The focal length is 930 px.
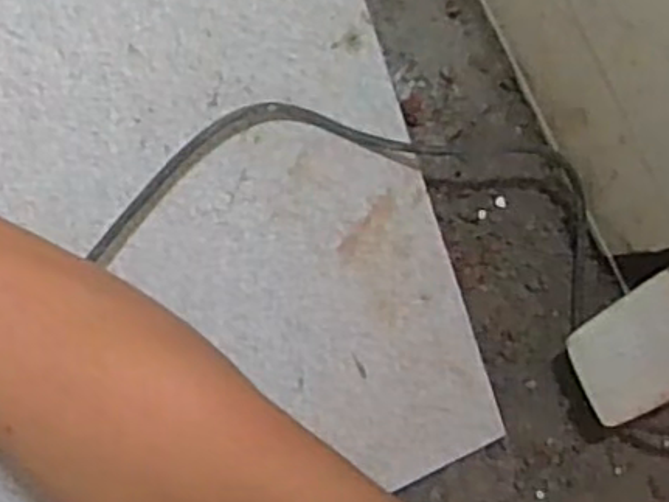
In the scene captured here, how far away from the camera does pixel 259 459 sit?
0.317m

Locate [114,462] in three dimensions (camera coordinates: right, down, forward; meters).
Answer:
(-0.080, 0.077, 0.327)

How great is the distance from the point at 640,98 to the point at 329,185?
0.628 feet

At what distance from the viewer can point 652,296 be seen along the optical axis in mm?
616

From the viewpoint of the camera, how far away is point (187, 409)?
0.323 meters

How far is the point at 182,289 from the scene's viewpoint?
56.7 cm

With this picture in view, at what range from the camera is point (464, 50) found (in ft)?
2.228

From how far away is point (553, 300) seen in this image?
2.210ft

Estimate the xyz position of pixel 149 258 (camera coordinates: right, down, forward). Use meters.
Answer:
(-0.113, 0.006, 0.560)

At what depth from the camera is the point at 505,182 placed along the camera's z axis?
0.672 meters

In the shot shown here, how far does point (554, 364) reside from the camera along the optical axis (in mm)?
664

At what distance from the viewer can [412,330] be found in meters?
0.629

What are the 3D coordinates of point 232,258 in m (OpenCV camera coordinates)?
(-0.065, 0.006, 0.581)
